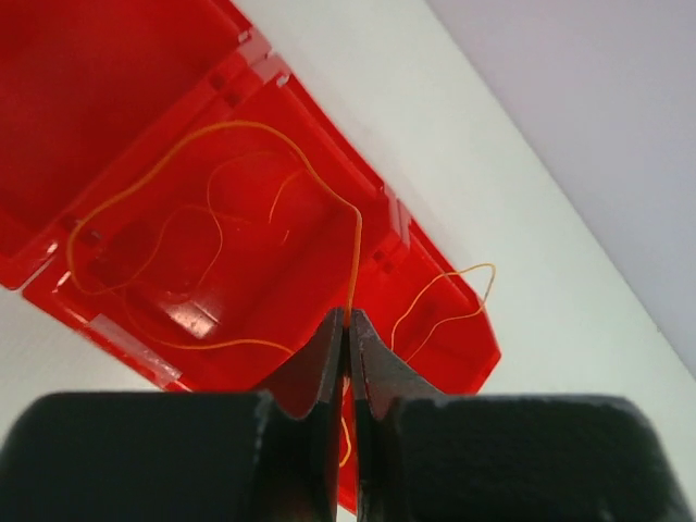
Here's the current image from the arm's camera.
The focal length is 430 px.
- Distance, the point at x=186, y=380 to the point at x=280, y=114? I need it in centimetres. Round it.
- 16 centimetres
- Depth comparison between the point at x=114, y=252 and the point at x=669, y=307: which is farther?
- the point at x=669, y=307
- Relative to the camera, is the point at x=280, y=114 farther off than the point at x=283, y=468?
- yes
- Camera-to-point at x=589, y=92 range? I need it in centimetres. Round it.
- 31 centimetres
